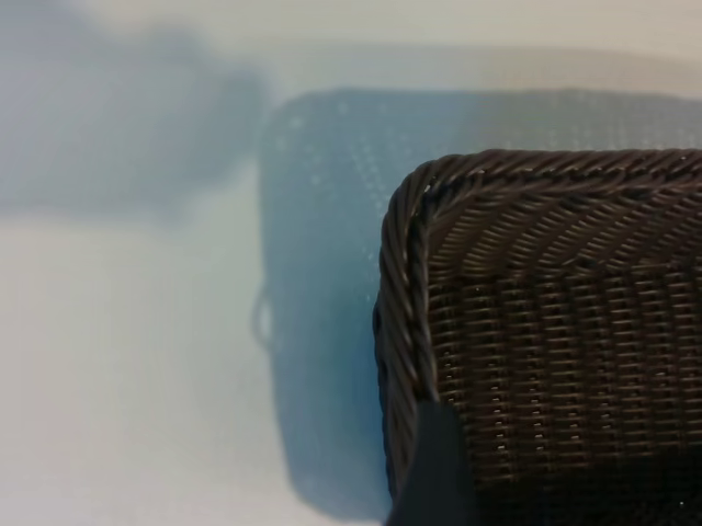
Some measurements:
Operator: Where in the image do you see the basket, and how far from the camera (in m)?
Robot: [527, 330], 0.387 m
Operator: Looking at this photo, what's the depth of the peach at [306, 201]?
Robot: I can't answer that: there isn't a peach in the photo.
